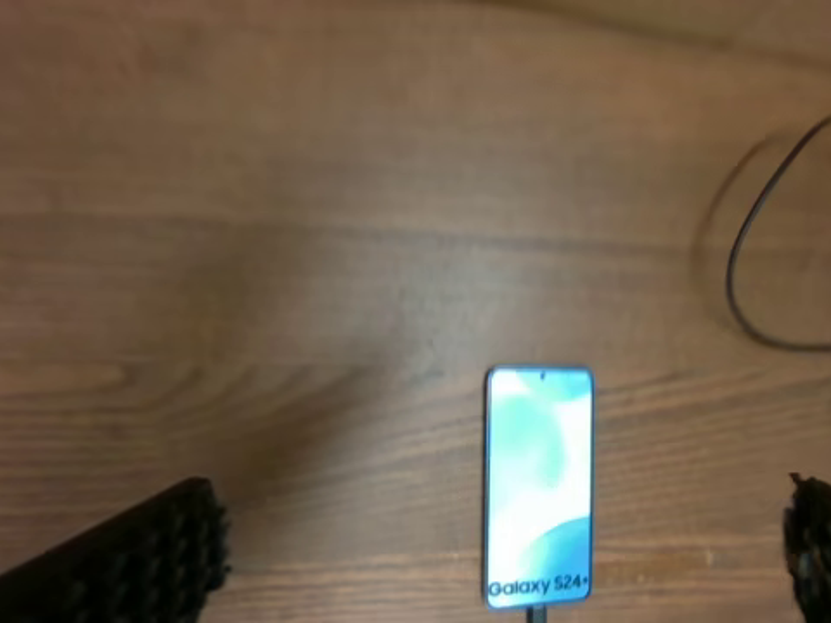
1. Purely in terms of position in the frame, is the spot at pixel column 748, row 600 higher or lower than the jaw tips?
lower
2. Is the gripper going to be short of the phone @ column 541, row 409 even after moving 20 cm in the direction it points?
yes
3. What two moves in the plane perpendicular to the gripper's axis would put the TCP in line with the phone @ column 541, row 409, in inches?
right 1.4, down 6.0
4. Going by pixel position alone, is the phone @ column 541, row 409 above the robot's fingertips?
yes
